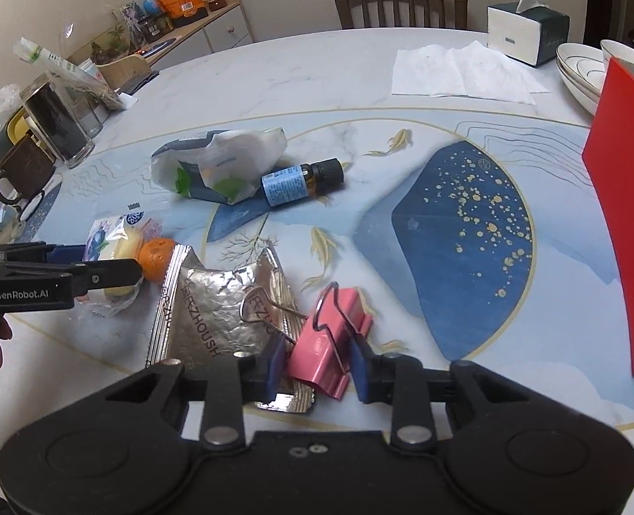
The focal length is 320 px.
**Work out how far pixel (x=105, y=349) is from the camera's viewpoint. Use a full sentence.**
Pixel (x=105, y=349) is at a depth of 214 millimetres.

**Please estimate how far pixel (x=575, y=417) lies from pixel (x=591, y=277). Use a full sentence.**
In the real scene, pixel (x=575, y=417) and pixel (x=591, y=277) are separated by 176 millimetres, point to point.

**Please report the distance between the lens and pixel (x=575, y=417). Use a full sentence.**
The z-distance from the camera to pixel (x=575, y=417) is 48 millimetres.

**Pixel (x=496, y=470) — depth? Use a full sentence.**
The depth of pixel (x=496, y=470) is 39 millimetres.

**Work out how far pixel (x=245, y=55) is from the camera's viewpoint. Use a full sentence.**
Looking through the camera, pixel (x=245, y=55) is about 511 millimetres away.

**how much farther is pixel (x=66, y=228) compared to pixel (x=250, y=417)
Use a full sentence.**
The depth of pixel (x=66, y=228) exceeds that of pixel (x=250, y=417) by 167 millimetres.

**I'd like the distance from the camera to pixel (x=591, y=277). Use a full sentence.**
The photo places pixel (x=591, y=277) at a depth of 164 millimetres.

